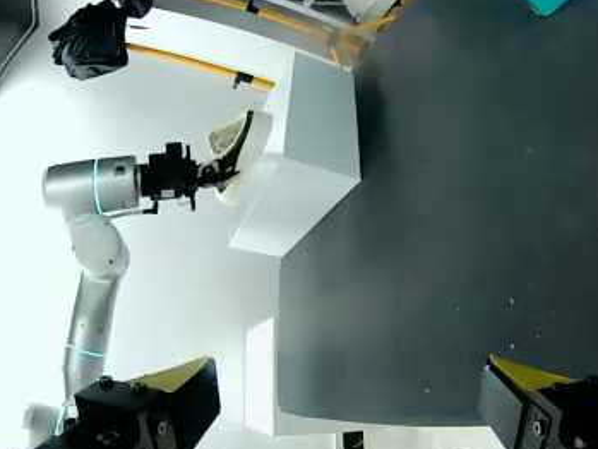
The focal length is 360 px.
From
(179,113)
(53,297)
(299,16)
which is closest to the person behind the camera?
(53,297)

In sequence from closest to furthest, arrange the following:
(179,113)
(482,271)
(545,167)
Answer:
(545,167), (482,271), (179,113)

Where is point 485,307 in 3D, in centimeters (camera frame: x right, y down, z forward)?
(17.5, 7.9, 30.3)

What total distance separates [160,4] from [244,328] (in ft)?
7.011

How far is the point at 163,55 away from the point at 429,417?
5.497 feet

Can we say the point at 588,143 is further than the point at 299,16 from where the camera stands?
No

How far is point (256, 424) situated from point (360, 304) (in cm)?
106.7

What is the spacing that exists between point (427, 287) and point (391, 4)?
2385 millimetres

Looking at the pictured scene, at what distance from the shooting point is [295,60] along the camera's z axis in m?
0.671

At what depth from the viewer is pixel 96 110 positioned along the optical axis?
1.686 meters

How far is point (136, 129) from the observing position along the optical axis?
1.744m

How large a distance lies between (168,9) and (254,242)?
207.7cm

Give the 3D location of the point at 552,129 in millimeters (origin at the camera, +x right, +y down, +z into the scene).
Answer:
(228, -91, 263)

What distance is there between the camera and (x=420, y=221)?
427mm

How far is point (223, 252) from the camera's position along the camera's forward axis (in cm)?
172.7

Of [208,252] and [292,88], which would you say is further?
[208,252]

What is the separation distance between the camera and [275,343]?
4.041 ft

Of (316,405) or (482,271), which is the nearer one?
(482,271)

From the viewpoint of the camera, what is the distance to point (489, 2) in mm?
364

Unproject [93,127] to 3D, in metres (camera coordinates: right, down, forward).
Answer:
(-1.111, -0.513, 1.657)

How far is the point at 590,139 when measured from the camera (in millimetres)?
223

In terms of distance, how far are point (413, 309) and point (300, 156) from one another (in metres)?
0.295

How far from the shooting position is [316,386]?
0.600 metres
